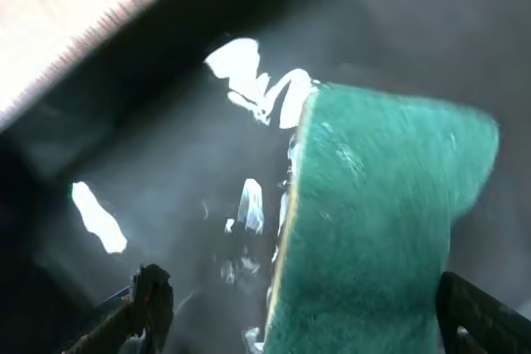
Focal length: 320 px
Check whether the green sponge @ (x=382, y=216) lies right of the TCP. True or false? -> true
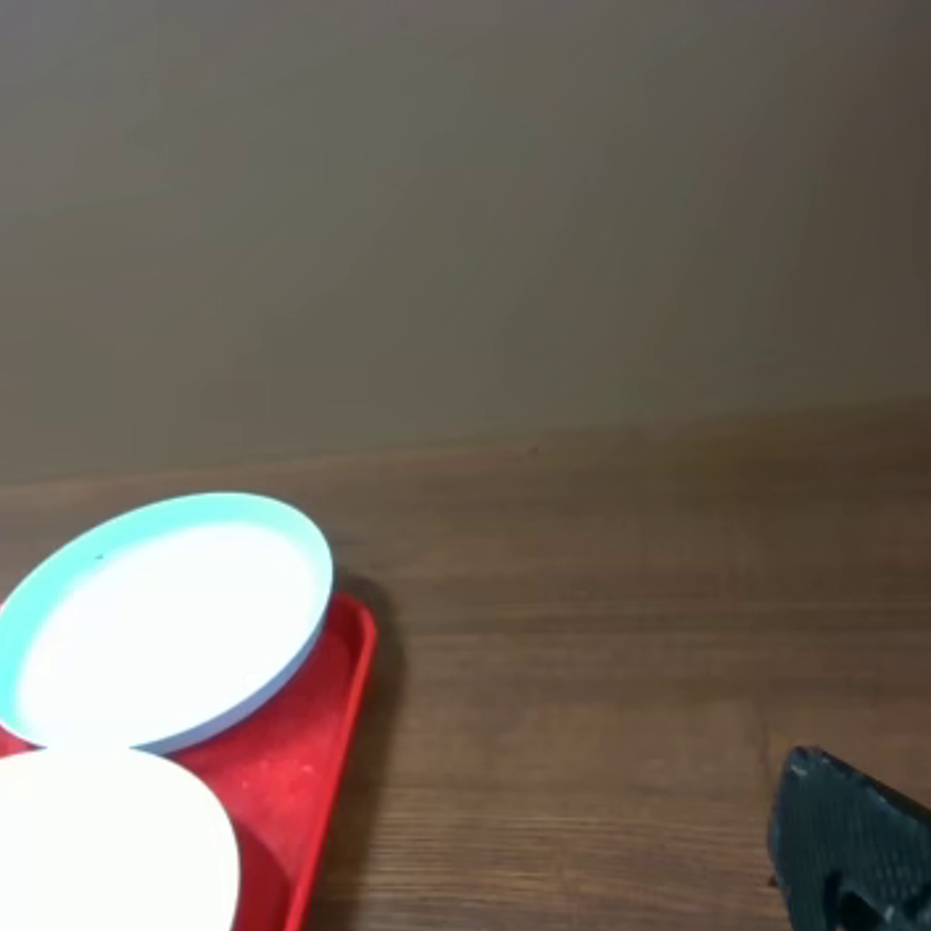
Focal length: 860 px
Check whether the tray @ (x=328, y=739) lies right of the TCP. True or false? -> false
